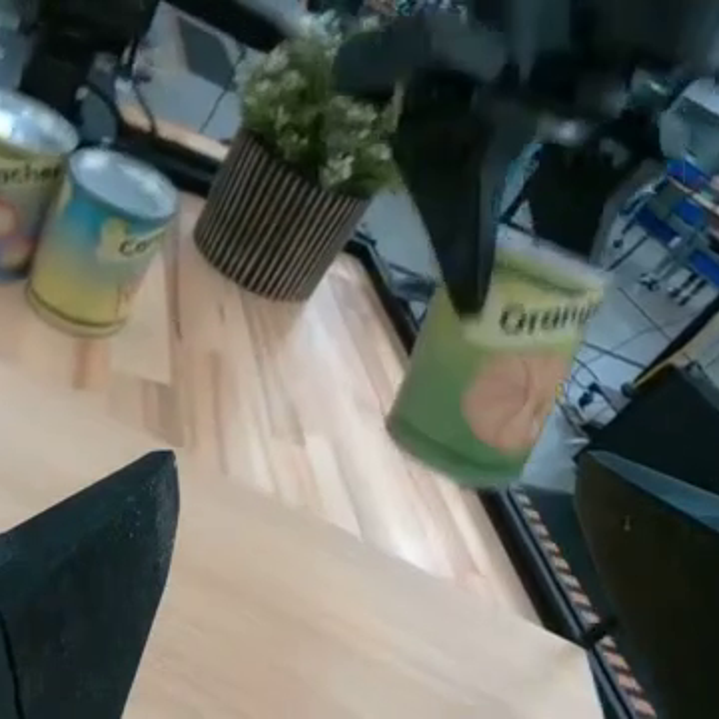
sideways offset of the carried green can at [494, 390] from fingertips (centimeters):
right by 5.7
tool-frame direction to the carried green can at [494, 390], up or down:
down
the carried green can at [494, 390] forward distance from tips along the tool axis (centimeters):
14.7
